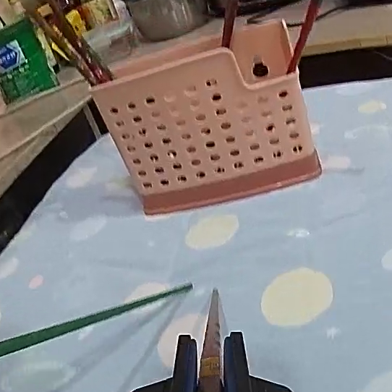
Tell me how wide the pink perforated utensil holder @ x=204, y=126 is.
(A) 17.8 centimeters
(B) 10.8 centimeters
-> (A) 17.8 centimeters
